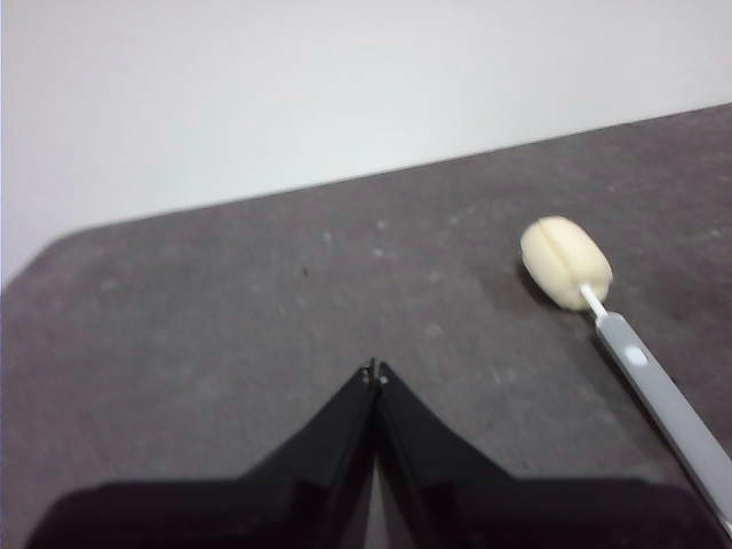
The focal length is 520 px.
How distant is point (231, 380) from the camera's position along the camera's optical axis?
37.8 centimetres

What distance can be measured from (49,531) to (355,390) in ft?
0.219

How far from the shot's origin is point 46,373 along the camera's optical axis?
420 millimetres

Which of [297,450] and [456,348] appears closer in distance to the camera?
[297,450]

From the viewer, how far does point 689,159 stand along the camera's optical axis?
2.015 ft

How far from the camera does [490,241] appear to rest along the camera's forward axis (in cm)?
51.1

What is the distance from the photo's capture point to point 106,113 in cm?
65.0

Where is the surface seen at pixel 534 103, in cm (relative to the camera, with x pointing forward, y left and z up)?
(71.8, -22.0, 23.7)

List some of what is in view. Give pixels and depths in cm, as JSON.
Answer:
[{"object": "brush", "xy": [623, 342], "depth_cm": 32.0}]

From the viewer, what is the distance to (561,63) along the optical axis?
697 millimetres

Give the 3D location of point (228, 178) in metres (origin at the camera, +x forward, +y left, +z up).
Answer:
(0.704, 0.198, 0.131)

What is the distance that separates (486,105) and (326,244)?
1.053 feet

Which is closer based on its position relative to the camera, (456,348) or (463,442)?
(463,442)

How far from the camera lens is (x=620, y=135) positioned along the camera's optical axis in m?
0.728

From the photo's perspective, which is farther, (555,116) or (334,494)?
(555,116)

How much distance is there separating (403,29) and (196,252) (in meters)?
0.374

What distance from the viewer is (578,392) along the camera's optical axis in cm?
31.8

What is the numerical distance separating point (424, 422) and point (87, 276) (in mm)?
581
